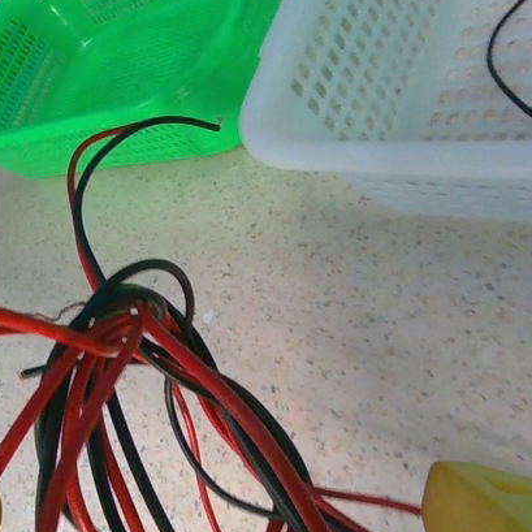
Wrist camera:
What movement along the gripper's own three axes takes its tips to the white basket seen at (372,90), in mm? 93 to the right, then 52 up, then 238 forward
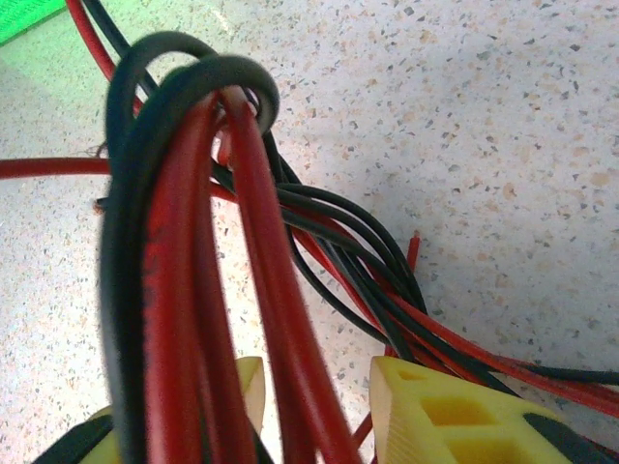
What movement along the gripper's own three axes takes its tips to the green basket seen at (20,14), in mm? 253 to the left, then 100 up, then 307 forward
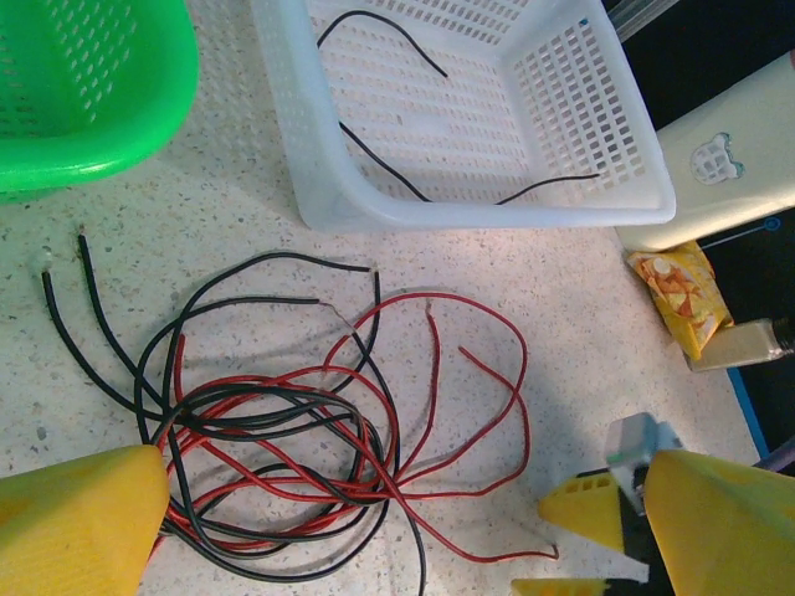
What movement along the gripper's own three axes takes its tips to the bright green plastic basket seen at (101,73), in mm? 143 to the left, then 64 up, then 176 forward
